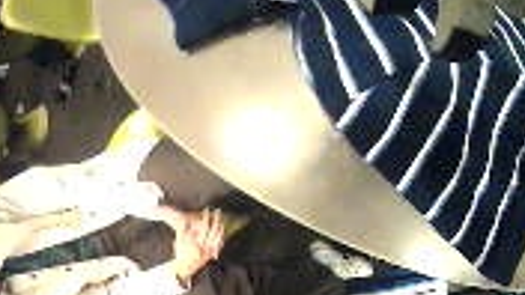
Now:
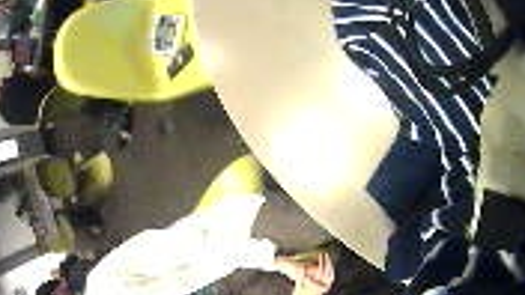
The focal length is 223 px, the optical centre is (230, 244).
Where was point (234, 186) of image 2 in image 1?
[140, 131]
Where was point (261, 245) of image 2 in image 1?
[145, 189]
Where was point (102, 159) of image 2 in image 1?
[41, 112]
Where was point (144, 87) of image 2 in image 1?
[77, 29]
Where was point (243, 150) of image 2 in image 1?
hidden
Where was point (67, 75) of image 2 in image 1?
[10, 12]
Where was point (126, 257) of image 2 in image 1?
[6, 192]
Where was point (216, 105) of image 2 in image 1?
hidden
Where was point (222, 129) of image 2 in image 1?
hidden
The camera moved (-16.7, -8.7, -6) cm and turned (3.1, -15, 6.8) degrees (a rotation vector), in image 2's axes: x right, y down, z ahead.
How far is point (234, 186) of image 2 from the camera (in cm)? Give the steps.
Match in image 1: (140, 131)
Lens distortion: too large to triangulate
Estimated depth ≈ 74.8 cm
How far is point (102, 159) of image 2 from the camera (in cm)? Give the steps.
Match in image 1: (41, 112)
Lens distortion: too large to triangulate
Estimated depth ≈ 226.3 cm
